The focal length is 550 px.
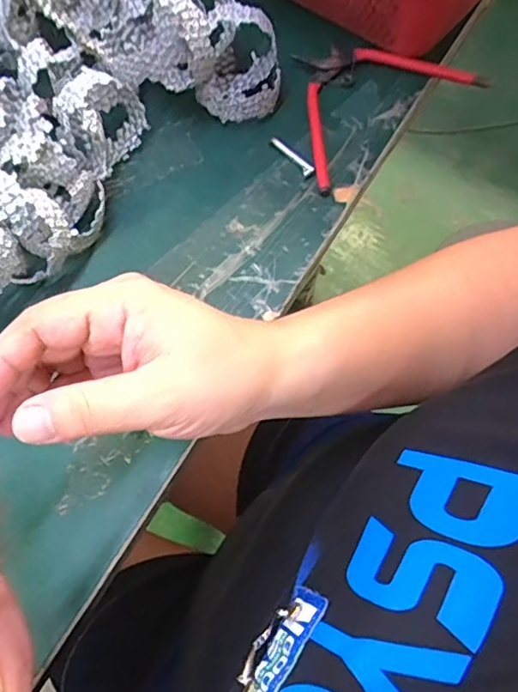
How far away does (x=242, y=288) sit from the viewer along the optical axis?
37.1 centimetres

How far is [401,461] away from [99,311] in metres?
0.136

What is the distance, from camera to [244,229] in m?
0.386

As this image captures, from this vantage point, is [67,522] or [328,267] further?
[328,267]

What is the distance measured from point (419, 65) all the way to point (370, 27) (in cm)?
4.8

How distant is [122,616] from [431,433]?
1.221 feet

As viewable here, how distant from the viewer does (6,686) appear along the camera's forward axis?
21.8cm

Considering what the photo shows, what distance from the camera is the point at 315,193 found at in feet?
1.299

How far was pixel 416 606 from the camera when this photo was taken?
7.37 inches

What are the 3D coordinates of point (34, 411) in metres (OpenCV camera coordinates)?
(-0.083, 0.024, 0.206)

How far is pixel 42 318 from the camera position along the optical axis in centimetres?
21.1

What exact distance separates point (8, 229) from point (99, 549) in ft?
0.645

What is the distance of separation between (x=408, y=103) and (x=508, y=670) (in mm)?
388

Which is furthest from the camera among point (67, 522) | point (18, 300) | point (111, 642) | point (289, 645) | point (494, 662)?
point (111, 642)

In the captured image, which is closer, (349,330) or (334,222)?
(349,330)

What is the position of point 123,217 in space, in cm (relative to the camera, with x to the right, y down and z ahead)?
(-9.6, -9.1, 39.3)

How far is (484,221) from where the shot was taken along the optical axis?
4.024 ft

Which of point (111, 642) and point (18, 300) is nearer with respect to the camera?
point (18, 300)

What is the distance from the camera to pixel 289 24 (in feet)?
1.535

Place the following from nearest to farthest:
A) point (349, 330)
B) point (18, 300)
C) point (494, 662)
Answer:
point (494, 662) → point (349, 330) → point (18, 300)

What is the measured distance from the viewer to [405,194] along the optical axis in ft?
4.006

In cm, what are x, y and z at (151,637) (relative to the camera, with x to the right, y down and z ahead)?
(-9.2, 25.0, 47.6)

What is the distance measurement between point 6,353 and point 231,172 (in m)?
0.247
